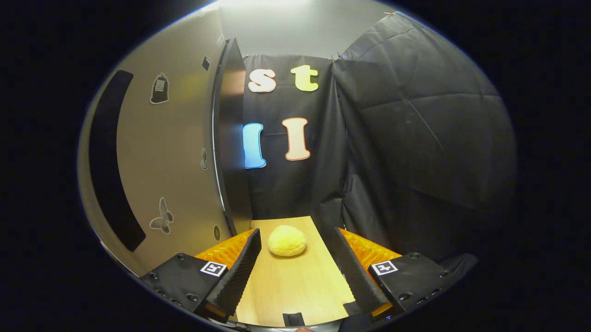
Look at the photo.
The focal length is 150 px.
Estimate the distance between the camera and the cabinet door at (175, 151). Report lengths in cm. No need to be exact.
Around 16 centimeters.
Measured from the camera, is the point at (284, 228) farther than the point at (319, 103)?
No
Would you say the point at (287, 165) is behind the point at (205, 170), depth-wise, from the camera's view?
Yes
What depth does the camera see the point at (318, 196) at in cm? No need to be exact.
It's about 95 centimeters away.
